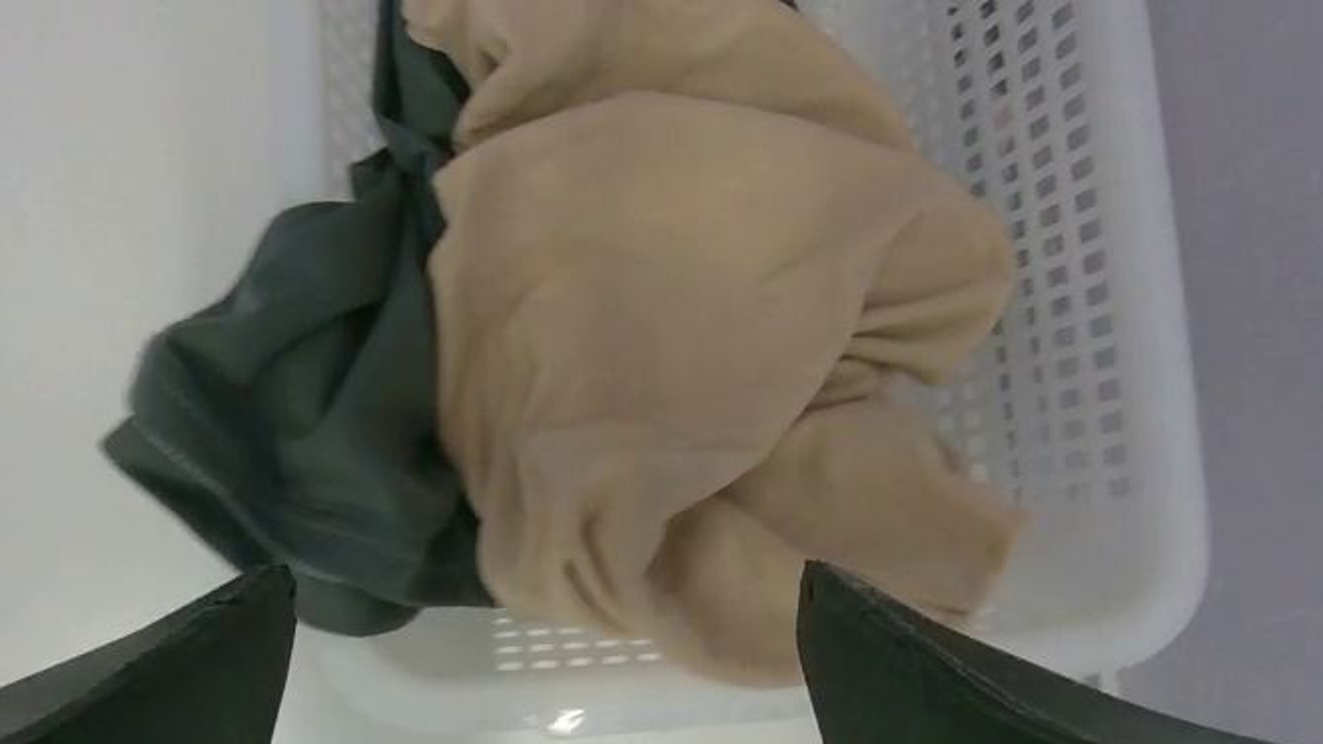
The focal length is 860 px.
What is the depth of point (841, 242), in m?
0.273
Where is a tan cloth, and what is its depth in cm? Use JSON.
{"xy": [715, 258], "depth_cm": 27.0}
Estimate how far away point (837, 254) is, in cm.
27.2
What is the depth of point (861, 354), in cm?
28.6
